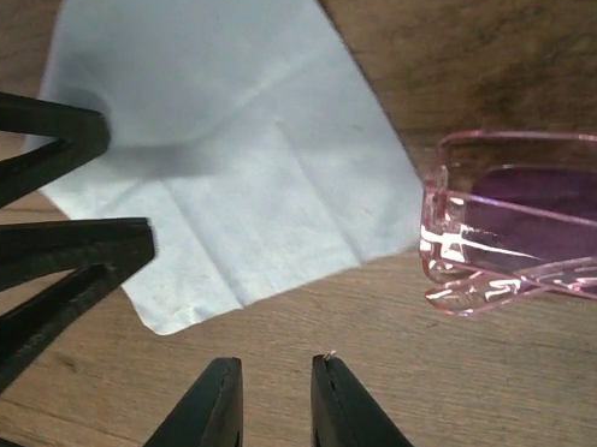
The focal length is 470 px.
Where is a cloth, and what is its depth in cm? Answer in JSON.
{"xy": [224, 131], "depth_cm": 15.6}
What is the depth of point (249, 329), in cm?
18.5
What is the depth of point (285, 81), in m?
0.140
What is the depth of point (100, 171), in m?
0.189
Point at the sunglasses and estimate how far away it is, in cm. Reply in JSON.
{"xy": [542, 233], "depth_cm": 11.3}
